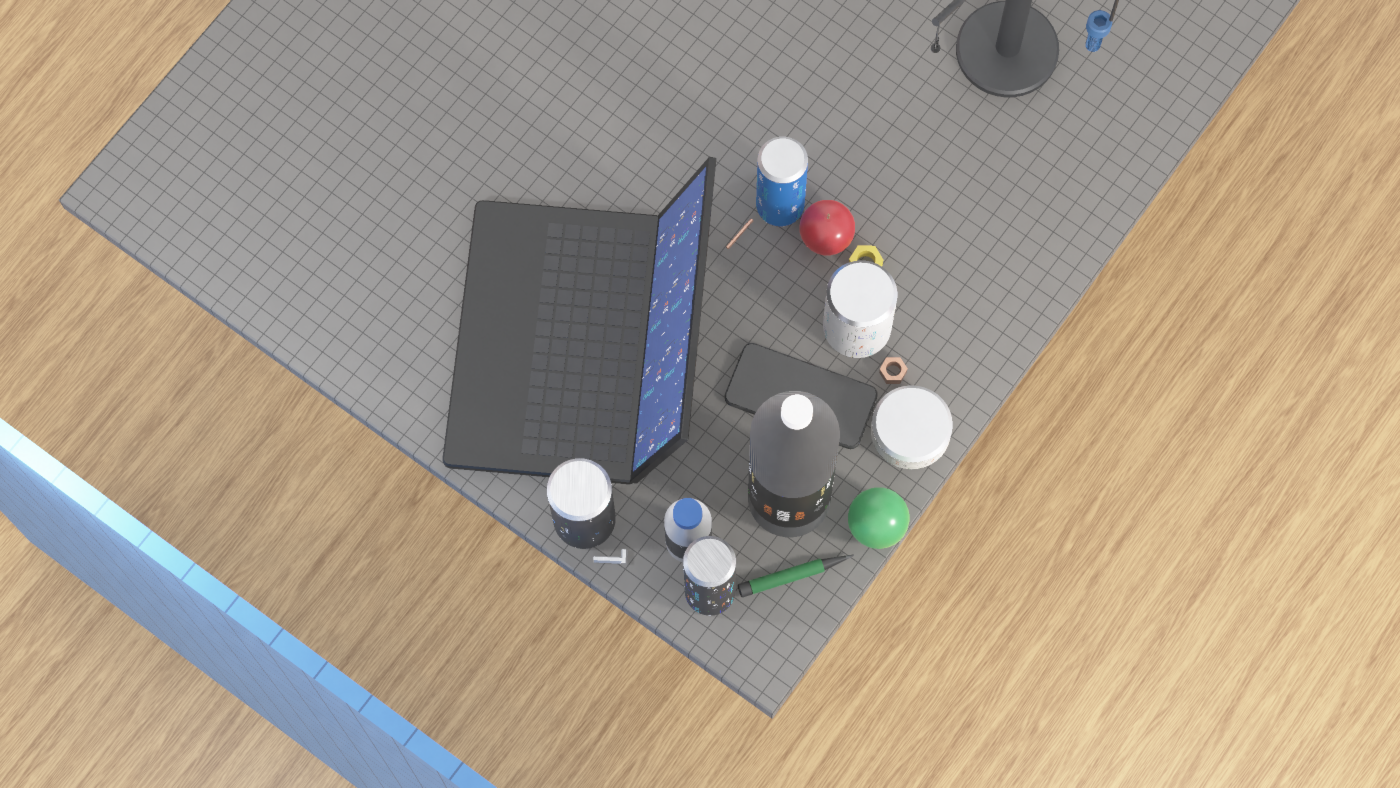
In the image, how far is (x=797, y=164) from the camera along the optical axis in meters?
2.880

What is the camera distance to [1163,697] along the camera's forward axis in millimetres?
3504

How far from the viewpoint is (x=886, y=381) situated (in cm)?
293.9

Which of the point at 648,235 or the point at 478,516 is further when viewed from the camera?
the point at 478,516

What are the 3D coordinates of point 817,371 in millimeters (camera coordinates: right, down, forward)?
(126, -24, 2942)

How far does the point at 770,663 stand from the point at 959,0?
709 millimetres

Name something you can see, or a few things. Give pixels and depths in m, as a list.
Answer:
- marker [789,575]: 2.867 m
- ball [878,518]: 2.835 m

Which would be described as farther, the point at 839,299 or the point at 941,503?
the point at 941,503

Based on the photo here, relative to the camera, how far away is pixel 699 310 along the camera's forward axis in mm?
2775

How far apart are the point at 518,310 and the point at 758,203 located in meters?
0.285

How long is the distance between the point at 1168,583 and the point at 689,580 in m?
1.005

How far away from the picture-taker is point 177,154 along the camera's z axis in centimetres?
303.3

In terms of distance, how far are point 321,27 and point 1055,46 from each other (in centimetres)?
82.1

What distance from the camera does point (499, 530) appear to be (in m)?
3.577

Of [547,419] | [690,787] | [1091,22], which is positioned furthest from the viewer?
[690,787]

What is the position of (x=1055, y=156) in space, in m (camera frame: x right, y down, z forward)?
(0.392, -0.262, 3.025)

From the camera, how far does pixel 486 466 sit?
2.909 metres

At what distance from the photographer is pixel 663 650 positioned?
11.572 feet
